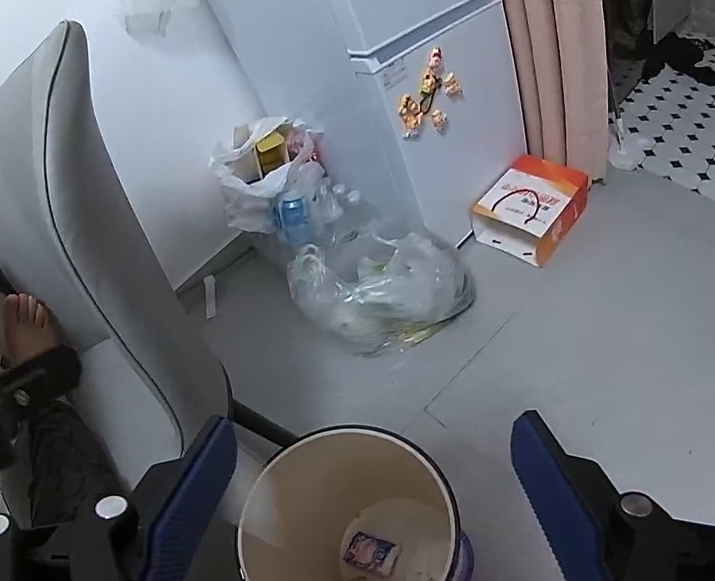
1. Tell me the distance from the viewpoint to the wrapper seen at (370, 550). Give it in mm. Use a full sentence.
The wrapper seen at (370, 550) lies at roughly 570 millimeters from the camera.
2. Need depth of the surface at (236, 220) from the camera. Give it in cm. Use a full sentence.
The surface at (236, 220) is at a depth of 107.6 centimeters.
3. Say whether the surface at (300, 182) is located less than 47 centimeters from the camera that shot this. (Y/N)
N
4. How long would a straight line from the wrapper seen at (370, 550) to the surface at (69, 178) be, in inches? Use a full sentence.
The distance of the wrapper seen at (370, 550) from the surface at (69, 178) is about 23.6 inches.
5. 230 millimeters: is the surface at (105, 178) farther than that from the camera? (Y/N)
Y
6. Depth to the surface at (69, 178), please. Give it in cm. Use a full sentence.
Measured from the camera, the surface at (69, 178) is 31.6 centimeters away.
